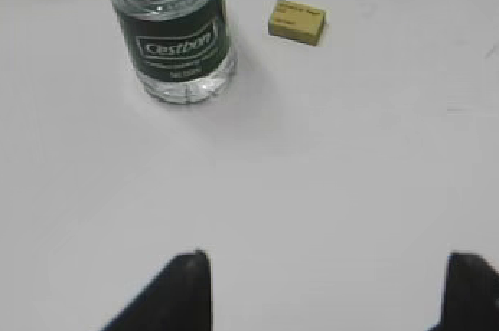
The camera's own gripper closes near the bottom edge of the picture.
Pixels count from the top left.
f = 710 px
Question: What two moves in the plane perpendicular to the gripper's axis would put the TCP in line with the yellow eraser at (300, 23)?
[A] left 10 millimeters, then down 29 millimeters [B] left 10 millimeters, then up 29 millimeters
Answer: [A]

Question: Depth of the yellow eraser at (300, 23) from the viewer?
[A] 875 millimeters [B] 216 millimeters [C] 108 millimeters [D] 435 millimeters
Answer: [D]

